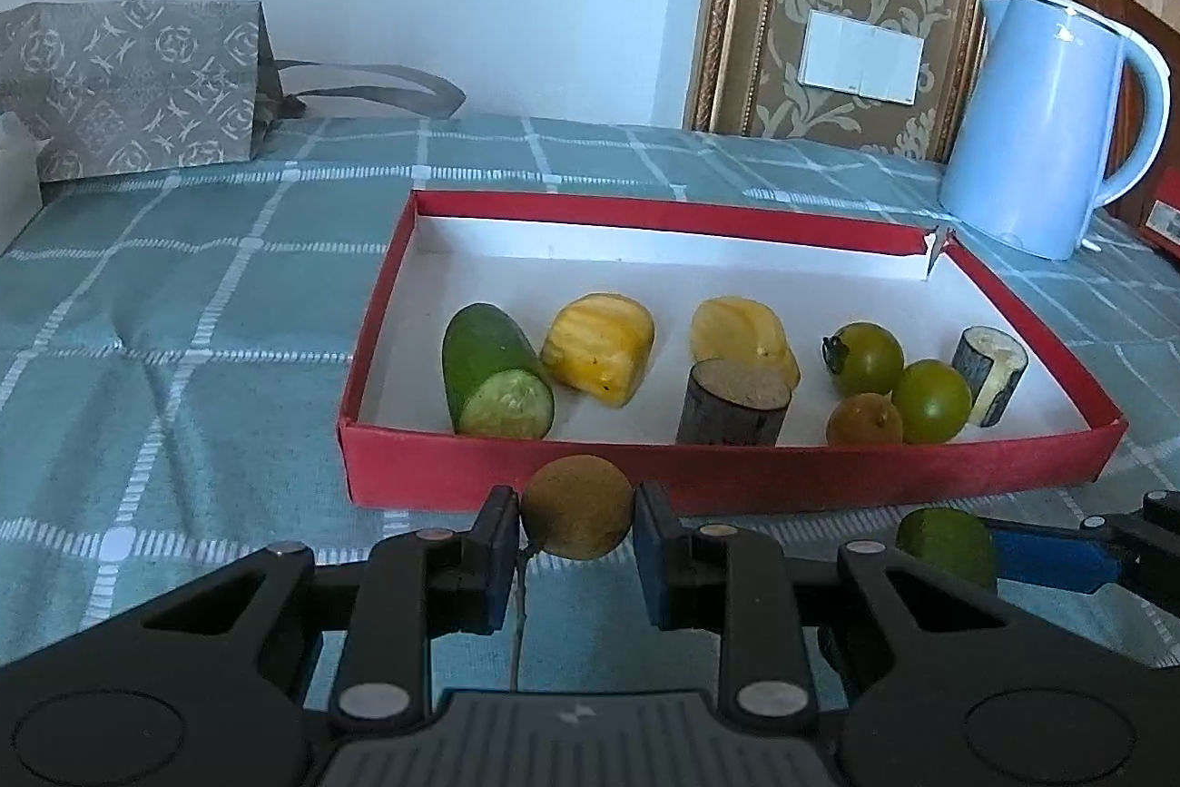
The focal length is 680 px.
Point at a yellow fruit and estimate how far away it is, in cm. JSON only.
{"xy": [599, 338], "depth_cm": 25.3}
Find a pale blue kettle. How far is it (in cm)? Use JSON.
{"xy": [1027, 162], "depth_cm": 48.9}
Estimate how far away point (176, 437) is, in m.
0.211
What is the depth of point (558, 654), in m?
0.167
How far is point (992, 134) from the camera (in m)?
0.507
